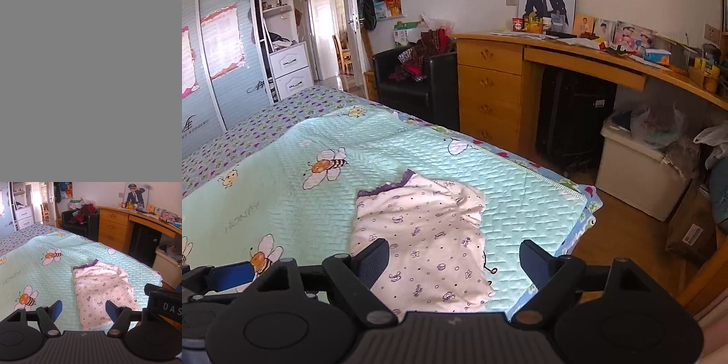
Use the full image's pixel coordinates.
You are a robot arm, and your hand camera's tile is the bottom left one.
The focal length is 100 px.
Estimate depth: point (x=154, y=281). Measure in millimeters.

433 mm.

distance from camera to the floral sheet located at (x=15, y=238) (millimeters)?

904 mm.

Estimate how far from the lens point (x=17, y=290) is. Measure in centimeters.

37 cm.

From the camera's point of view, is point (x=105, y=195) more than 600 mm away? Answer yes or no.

Yes.

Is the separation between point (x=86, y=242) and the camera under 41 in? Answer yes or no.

Yes.

